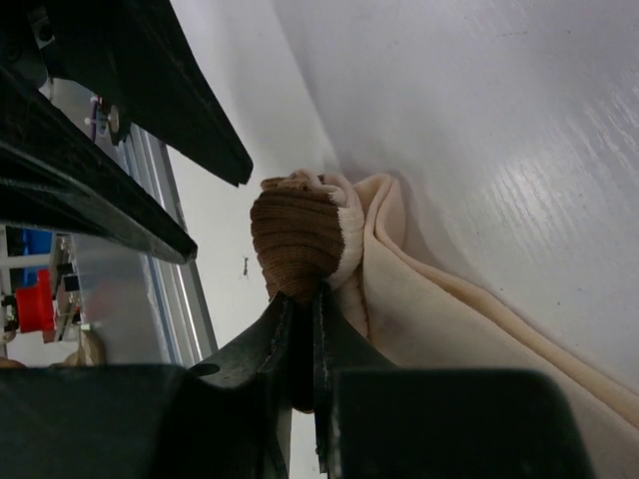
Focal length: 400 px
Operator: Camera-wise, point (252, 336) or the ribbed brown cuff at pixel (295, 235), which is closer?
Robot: Point (252, 336) is in front.
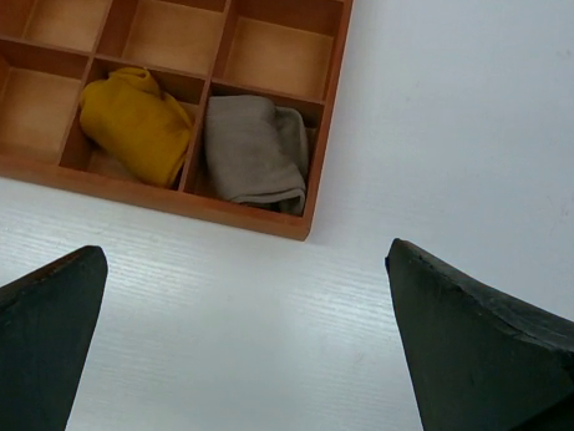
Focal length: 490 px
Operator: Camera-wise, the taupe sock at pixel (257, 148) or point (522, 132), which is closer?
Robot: The taupe sock at pixel (257, 148) is in front.
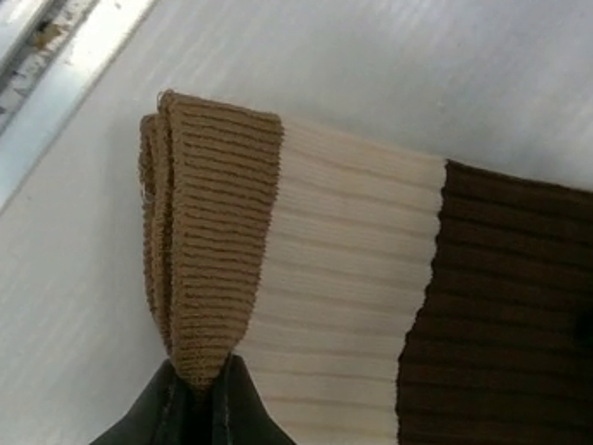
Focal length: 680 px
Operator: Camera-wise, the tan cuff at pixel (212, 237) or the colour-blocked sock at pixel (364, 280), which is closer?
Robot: The tan cuff is in front.
